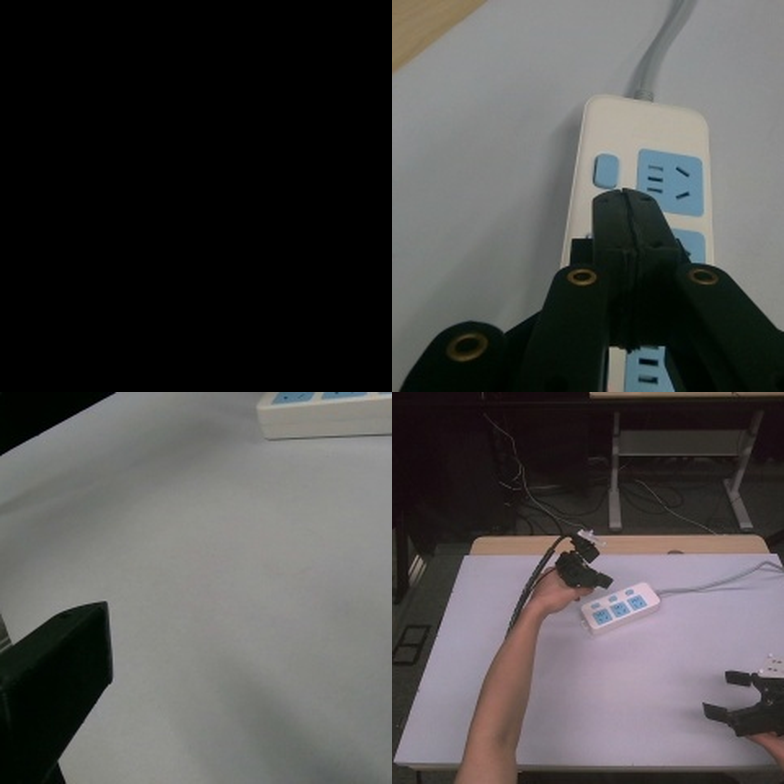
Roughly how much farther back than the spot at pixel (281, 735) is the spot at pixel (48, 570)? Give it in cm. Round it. 15 centimeters
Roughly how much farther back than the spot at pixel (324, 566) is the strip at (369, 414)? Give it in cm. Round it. 5 centimeters
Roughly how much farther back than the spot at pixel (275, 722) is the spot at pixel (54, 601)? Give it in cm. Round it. 12 centimeters
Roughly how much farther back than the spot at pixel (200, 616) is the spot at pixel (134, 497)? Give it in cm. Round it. 12 centimeters
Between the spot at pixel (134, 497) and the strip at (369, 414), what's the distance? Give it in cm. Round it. 20 centimeters
